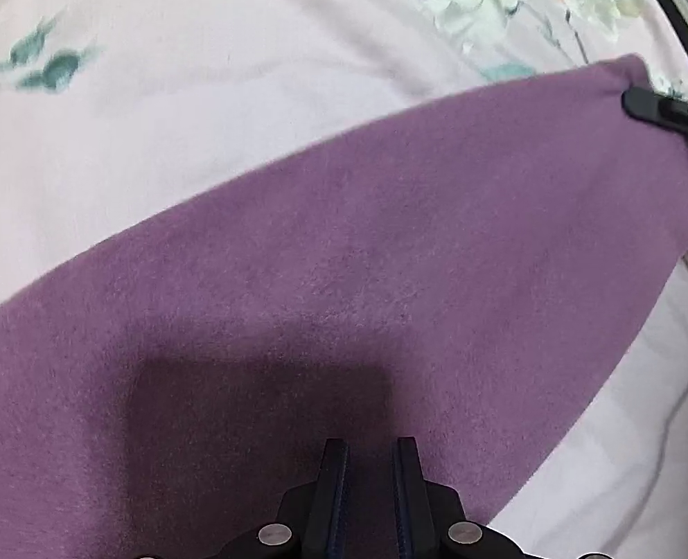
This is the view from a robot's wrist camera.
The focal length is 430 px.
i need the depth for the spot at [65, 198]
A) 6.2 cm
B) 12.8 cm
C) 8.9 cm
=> B) 12.8 cm
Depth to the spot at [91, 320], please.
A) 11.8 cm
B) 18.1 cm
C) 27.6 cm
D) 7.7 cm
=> A) 11.8 cm
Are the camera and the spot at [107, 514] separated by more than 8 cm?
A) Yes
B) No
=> A) Yes
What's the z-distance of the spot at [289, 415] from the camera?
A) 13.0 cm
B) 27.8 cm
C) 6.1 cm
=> A) 13.0 cm
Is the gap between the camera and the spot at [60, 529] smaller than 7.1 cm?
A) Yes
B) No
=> B) No
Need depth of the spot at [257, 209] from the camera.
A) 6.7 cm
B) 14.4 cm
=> B) 14.4 cm
